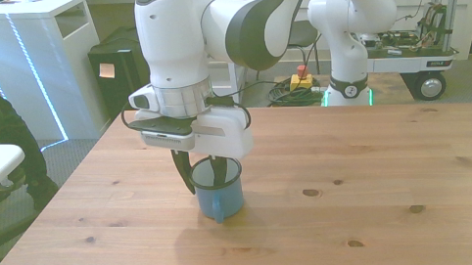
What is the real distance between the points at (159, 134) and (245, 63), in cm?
20.4
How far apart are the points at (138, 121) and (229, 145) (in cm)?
16.5
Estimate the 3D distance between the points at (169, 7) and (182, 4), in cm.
1.9
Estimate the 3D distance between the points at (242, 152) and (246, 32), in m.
0.181
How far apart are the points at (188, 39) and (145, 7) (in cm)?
6.6
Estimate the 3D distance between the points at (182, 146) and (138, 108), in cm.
9.1
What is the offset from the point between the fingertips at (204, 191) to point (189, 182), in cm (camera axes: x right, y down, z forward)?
-2.6, -1.6, 0.0
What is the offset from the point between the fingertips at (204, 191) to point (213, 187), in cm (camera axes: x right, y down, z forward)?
2.4, -1.1, -3.0
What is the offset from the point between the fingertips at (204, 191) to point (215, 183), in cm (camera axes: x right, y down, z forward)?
2.9, -1.9, -3.7
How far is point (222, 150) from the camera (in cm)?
60.3
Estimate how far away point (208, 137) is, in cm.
60.0
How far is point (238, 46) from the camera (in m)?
0.531
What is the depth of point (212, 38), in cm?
56.2
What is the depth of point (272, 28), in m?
0.533
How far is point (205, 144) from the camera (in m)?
0.610
